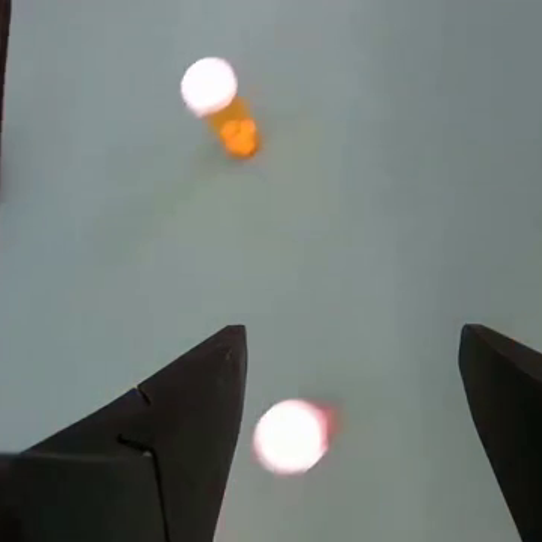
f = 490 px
Width-wise, the pink bottle comes in at 3 cm.
